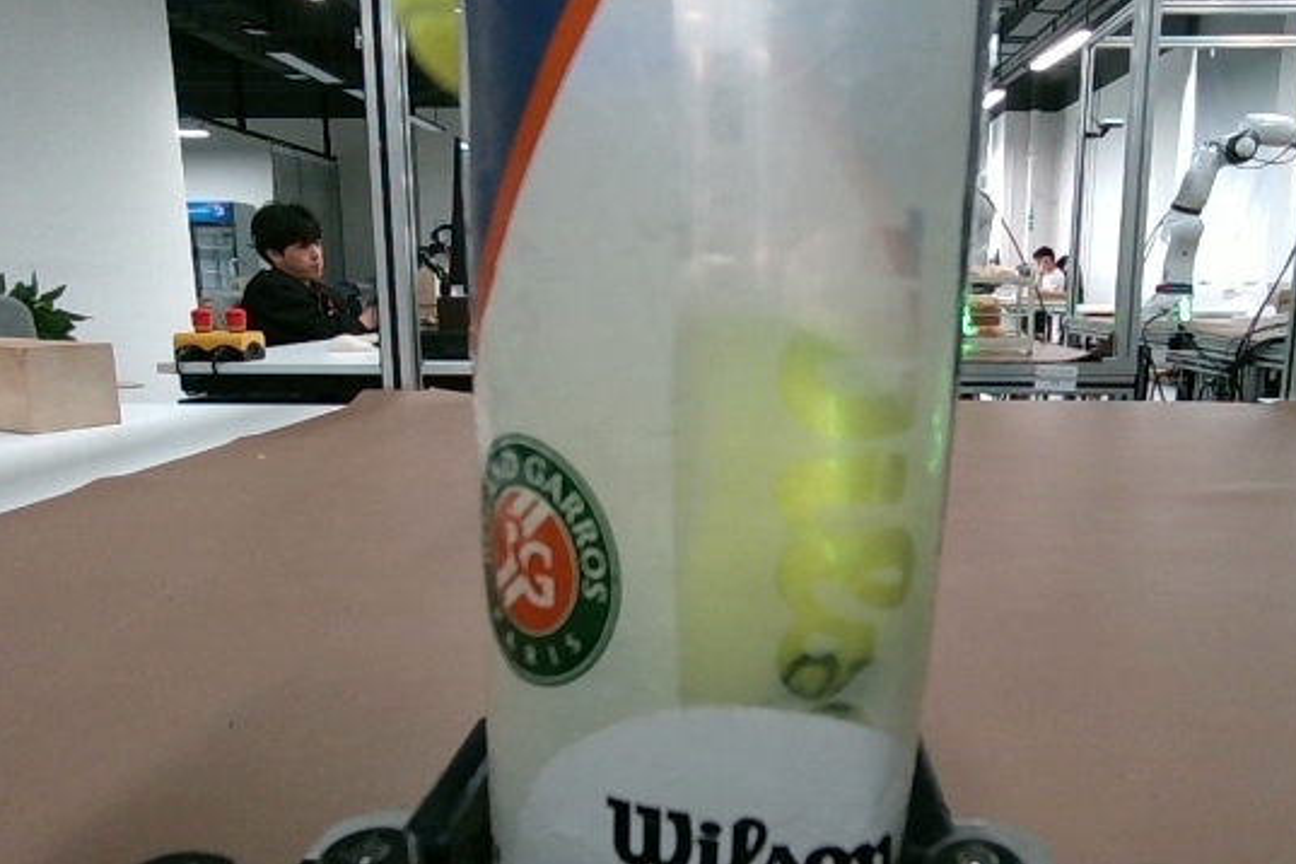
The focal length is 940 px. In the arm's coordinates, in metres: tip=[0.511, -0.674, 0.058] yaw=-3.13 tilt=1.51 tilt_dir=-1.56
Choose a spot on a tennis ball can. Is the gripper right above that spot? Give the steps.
Tennis ball can: pixel (725, 54)
Spot straight below the gripper: below the image
Offset right in the image ≈ 0.009 m
Offset up in the image ≈ -0.061 m, after correcting for the viewing angle (in raw pixels, the point is above the landing spot)
Image right, in the arm's axes = (cos(yaw), sin(yaw)) = (cos(-3.13), sin(-3.13)) = (-1.000, -0.012)
Image up, in the arm's axes = (-sin(yaw), cos(yaw)) = (0.012, -1.000)
Move = offset right × image right + offset up × image up = 0.009 × (-1.000, -0.012) + (-0.061) × (0.012, -1.000) = (-0.010, 0.061) m
New position = tip + move = (0.511, -0.674) + (-0.010, 0.061) = (0.501, -0.613) m
Distance to move = √((-0.010)² + 0.061²) = 0.062 m
Lined up (within 0.02 m)? 0.062 ≥ 0.02, so no
